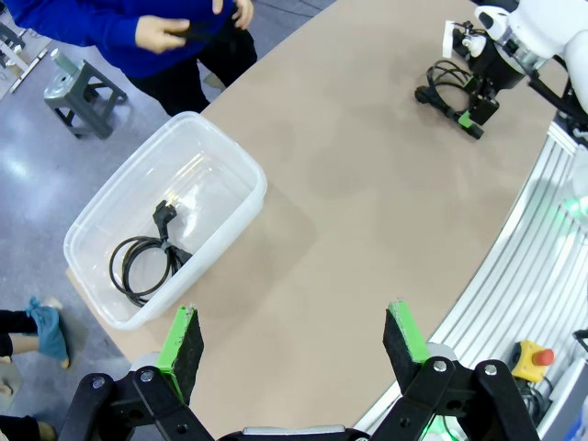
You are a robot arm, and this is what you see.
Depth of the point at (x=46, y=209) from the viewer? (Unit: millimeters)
About 1671 mm

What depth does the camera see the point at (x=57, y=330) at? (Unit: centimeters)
About 138.5 cm

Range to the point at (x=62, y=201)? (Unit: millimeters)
About 1674 mm

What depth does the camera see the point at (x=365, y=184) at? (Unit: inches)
About 22.6 in

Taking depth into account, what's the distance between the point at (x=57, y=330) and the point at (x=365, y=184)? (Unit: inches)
About 67.2 in

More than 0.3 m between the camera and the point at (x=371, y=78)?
Yes

